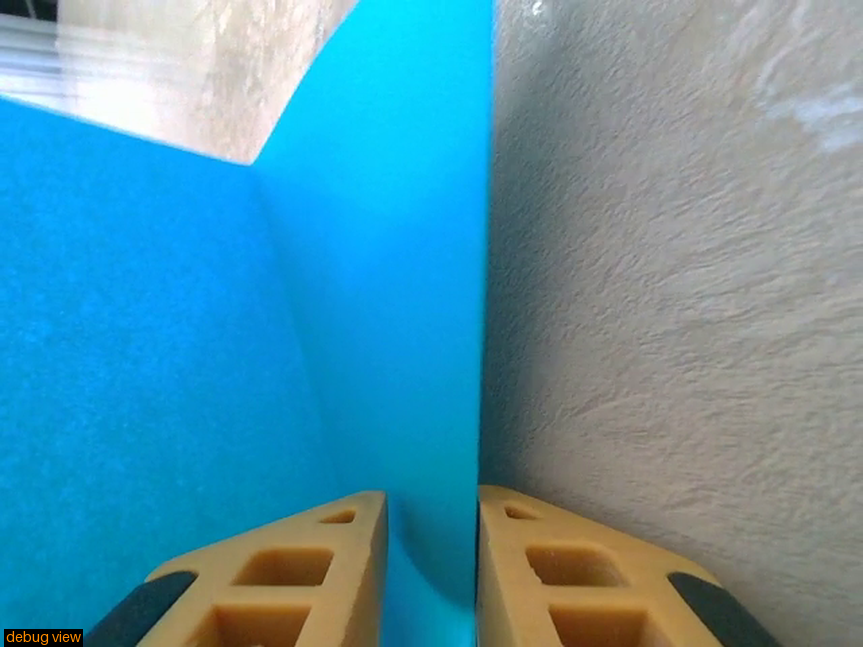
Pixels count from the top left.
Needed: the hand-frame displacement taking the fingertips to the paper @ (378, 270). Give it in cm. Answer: 1.0 to the left, 3.8 up, 1.9 forward
